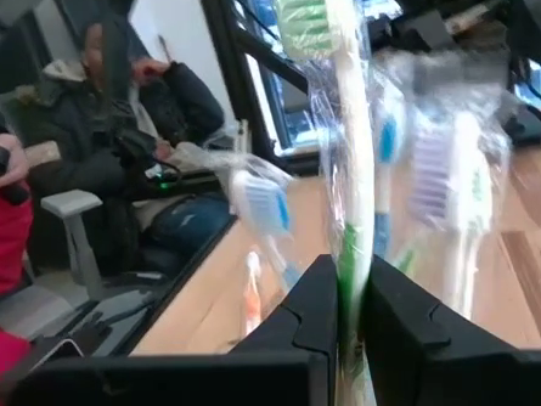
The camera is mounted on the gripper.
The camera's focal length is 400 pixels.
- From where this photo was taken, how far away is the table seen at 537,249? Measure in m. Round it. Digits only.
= 0.31
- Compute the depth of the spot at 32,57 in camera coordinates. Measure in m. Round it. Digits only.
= 2.38
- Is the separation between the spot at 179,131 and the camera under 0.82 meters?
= no
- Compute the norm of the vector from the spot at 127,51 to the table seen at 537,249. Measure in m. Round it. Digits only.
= 0.67
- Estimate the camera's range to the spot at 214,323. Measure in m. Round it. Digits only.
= 0.35
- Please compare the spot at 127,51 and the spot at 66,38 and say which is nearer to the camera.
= spot at 127,51
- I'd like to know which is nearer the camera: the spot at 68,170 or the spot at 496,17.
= spot at 496,17
